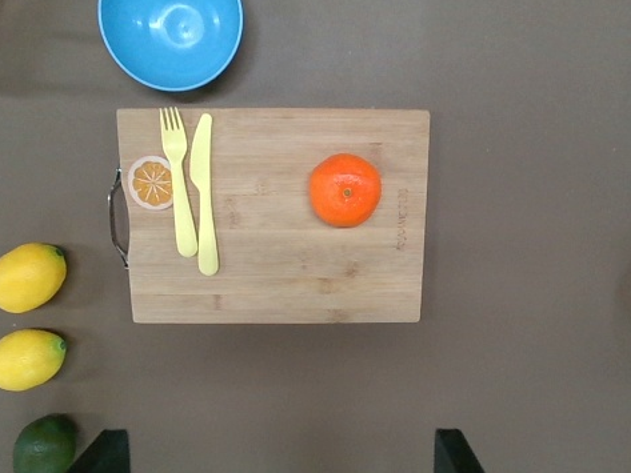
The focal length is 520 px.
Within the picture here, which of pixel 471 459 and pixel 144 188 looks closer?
pixel 471 459

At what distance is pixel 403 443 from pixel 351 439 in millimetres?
66

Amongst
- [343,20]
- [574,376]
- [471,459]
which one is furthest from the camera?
[574,376]

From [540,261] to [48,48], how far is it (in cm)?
58.8

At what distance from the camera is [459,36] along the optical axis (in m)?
0.546

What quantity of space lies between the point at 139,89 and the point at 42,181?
0.488ft

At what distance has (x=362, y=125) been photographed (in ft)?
1.804

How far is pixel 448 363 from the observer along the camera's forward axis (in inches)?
24.41

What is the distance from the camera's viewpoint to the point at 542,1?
54.1cm

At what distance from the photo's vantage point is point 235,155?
0.551 meters

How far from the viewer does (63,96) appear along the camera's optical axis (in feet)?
1.796

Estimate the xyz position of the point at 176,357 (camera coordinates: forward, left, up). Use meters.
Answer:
(0.609, 0.164, -0.144)

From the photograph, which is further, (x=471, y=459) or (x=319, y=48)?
(x=319, y=48)

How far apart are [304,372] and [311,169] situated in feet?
0.794

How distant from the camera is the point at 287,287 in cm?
58.3

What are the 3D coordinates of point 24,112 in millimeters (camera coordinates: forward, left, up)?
(550, 310, 132)

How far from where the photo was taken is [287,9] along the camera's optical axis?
537 millimetres

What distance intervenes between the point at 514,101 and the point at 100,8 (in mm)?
428

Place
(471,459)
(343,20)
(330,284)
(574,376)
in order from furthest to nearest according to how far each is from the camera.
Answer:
(574,376) → (330,284) → (343,20) → (471,459)

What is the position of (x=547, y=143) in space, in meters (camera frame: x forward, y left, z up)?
(0.571, -0.257, 0.103)

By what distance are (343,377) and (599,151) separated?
15.39 inches

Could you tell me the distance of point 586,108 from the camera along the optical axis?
564 millimetres

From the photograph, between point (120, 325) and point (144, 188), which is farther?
point (120, 325)
